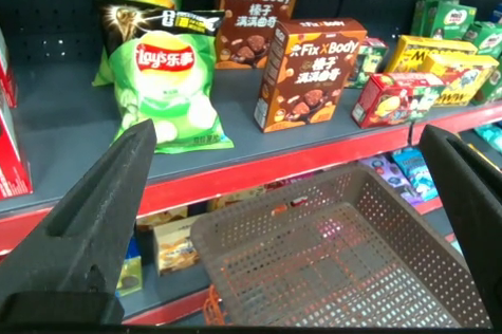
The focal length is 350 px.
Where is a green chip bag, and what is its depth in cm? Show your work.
Pixel: (160, 38)
Edge pixels: (159, 7), (169, 152)
Size in the image = √((169 − 159)² + (152 − 7)²) = 145 px
Real size ≈ 19.4 cm
Depth = focal length × real size ÷ size in the image = 350 × 19.4 ÷ 145 = 46.8 cm
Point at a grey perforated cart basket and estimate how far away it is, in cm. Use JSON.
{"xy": [324, 256], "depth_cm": 59.3}
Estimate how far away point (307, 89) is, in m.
0.529
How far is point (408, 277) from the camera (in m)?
0.586
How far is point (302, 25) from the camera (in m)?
0.464
